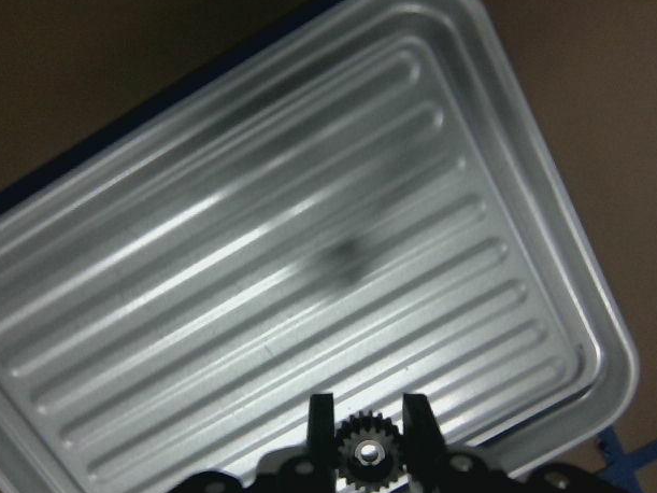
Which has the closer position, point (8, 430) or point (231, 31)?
point (231, 31)

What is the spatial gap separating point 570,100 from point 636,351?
0.352 ft

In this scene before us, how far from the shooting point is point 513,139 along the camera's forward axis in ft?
0.627

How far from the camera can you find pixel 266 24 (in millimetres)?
185

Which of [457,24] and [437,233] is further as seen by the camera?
[437,233]

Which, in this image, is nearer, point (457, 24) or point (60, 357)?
point (457, 24)

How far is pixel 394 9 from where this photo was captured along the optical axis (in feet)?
0.595

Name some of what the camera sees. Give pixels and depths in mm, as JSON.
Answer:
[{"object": "ribbed silvery tray", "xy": [254, 234], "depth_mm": 200}]

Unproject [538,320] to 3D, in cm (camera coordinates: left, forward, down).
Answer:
(-8.9, 21.1, 3.1)

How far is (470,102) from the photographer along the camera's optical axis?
0.626 feet

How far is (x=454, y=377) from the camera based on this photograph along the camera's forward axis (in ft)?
0.707

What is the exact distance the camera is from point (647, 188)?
0.202 meters

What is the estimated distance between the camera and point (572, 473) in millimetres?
105

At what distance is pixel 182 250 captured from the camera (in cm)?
20.1

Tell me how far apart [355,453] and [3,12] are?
199 millimetres

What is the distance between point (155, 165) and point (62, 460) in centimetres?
13.7

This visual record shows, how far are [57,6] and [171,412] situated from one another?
0.166 metres

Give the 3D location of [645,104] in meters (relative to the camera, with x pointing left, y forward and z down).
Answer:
(-0.126, 0.195, -0.056)
